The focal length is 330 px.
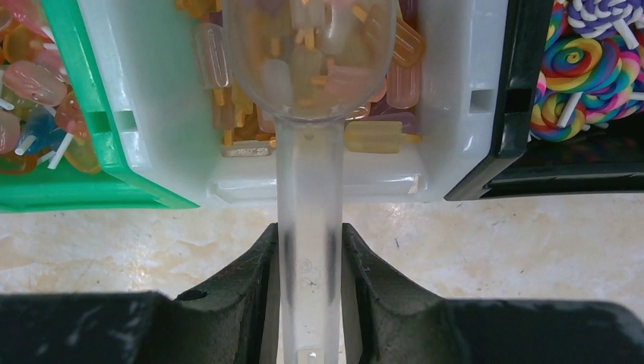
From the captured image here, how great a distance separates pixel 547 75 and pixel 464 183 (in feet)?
0.206

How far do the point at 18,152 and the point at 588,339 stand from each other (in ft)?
0.716

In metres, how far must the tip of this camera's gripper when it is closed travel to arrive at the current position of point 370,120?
0.058

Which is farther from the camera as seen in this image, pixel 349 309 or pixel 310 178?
pixel 310 178

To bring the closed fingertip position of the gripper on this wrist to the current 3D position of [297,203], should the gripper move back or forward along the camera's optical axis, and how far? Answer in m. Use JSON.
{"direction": "back", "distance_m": 0.028}

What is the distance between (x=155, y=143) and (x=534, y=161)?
15.6 centimetres

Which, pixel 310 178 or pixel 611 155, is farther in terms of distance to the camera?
pixel 611 155

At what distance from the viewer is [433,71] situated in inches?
5.09

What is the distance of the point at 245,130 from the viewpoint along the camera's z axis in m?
0.161

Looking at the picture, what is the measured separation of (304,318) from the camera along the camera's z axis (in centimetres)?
12.5

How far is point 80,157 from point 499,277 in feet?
0.827

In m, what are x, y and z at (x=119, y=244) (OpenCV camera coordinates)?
(-0.140, 0.042, 0.225)

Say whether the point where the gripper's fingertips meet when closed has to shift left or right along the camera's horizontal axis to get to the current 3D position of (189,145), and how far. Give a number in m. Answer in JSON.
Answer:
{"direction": "left", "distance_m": 0.051}

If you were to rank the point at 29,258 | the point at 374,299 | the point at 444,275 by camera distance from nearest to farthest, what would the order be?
1. the point at 374,299
2. the point at 444,275
3. the point at 29,258

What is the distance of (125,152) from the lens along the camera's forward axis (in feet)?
0.365

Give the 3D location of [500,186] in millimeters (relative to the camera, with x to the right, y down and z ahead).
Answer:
(80, 1, 148)

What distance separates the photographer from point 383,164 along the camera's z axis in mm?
151

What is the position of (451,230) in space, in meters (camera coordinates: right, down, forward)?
(0.080, 0.029, 0.203)

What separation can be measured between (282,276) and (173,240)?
0.419ft

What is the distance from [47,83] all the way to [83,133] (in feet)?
0.083

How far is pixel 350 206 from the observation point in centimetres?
20.1

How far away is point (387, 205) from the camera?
0.199 meters

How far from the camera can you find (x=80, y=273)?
0.237 m

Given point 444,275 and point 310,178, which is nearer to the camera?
point 310,178

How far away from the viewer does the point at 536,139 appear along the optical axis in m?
0.154

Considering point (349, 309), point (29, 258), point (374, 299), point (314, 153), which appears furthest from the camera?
point (29, 258)

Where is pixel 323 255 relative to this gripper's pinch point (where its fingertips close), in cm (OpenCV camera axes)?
(0.4, 0.6, -2.5)
